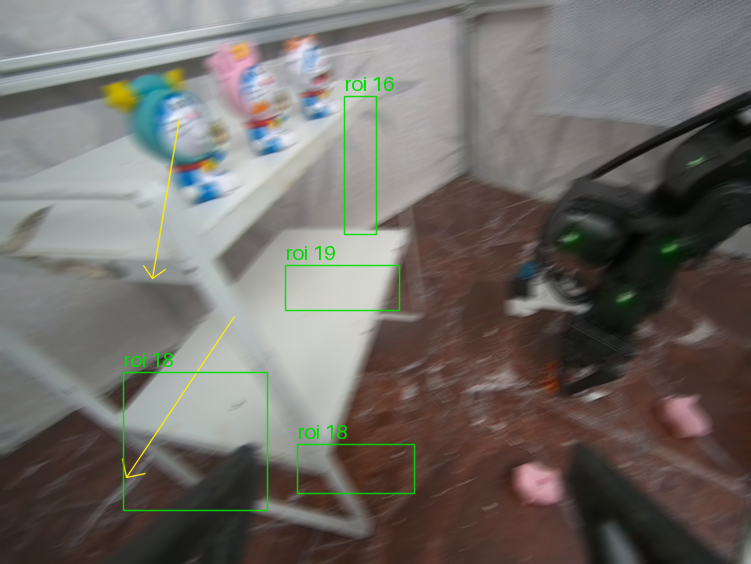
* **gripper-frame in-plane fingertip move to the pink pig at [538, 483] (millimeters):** right: 129 / down: 229
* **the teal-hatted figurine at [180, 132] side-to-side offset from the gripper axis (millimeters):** left: 94
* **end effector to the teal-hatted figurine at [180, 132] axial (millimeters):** 81
